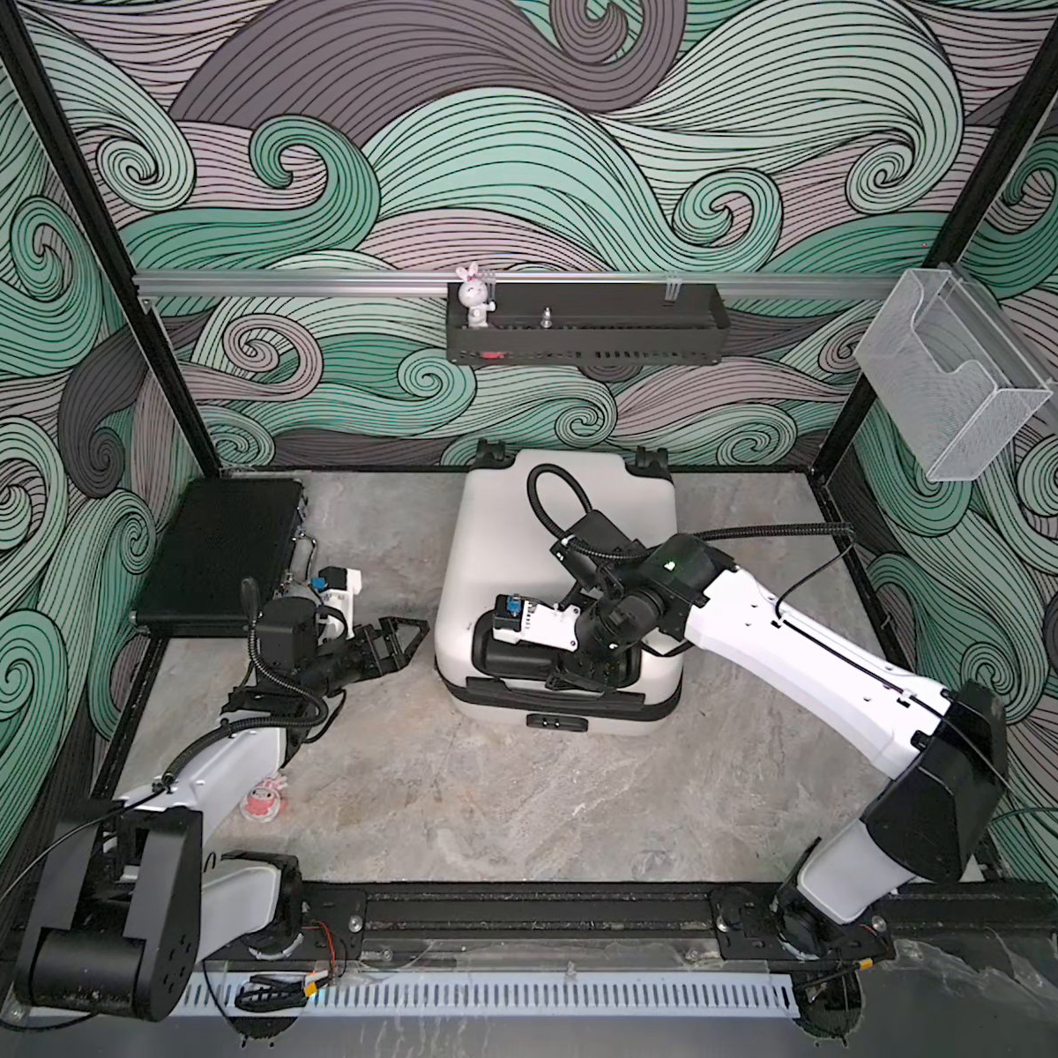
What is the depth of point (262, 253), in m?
0.952
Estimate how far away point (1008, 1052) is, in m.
0.672
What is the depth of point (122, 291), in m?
0.963
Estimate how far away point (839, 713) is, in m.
0.468
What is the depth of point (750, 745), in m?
0.891
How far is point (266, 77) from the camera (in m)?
0.784
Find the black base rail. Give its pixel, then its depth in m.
(383, 918), 0.762 m
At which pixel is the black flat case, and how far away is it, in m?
(224, 558), 1.067 m
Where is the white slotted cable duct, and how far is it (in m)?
(765, 996), 0.709 m
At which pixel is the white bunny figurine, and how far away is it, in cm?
(473, 292), 89.6 cm
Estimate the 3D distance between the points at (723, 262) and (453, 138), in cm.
43.6
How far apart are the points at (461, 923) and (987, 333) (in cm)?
99.9
